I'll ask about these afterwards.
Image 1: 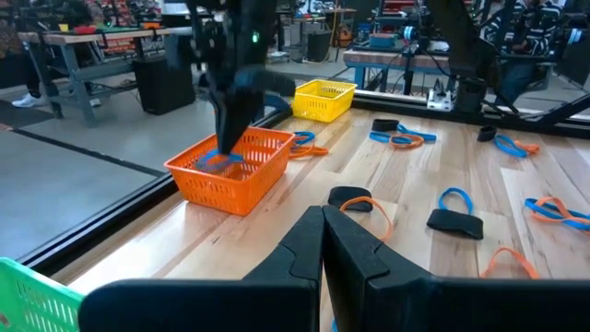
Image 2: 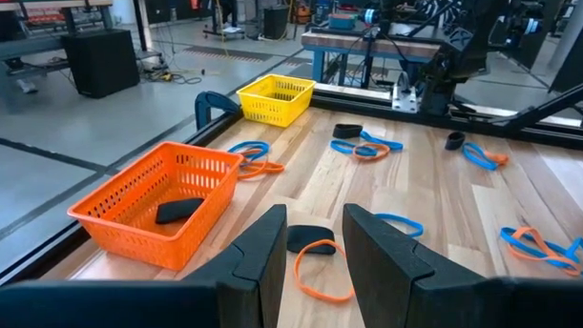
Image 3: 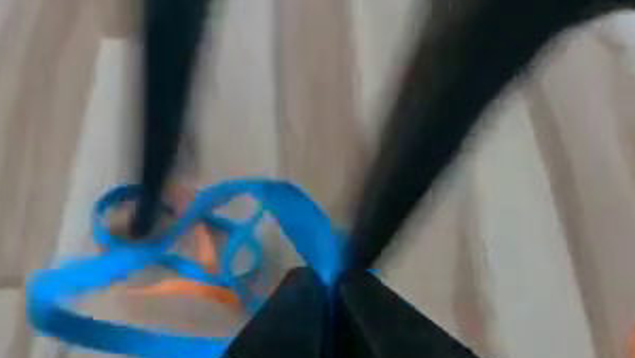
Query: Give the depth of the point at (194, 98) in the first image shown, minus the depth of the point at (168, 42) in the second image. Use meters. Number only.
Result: -1.33
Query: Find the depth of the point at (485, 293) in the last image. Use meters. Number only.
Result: 0.29
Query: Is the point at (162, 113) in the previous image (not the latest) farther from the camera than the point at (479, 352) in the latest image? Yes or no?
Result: yes
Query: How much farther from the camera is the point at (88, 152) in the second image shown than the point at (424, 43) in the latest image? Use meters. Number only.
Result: 2.05
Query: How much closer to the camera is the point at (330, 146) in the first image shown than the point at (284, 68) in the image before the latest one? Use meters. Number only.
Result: 3.64
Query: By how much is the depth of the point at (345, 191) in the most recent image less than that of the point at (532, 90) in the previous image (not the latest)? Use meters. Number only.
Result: 3.01
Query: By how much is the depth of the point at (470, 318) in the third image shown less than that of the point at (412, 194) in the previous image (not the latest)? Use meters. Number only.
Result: 0.13
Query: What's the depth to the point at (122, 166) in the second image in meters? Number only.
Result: 2.04
